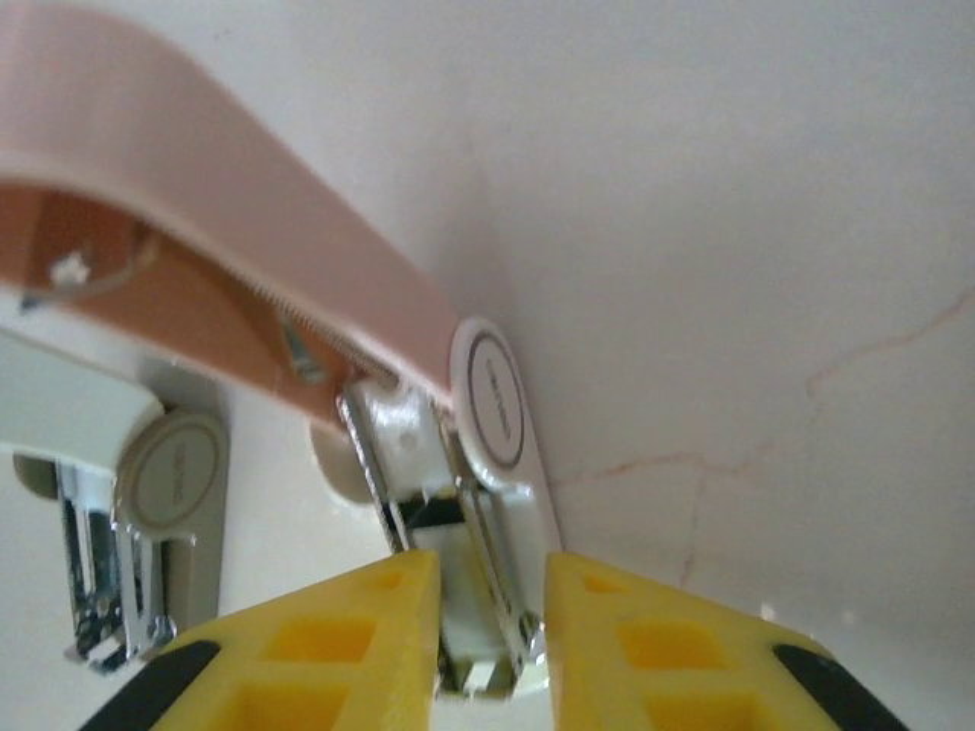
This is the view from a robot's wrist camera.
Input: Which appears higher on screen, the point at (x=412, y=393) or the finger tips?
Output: The point at (x=412, y=393).
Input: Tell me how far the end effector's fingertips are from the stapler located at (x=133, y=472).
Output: Roughly 65mm.
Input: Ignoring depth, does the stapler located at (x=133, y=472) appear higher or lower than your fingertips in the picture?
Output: Higher.
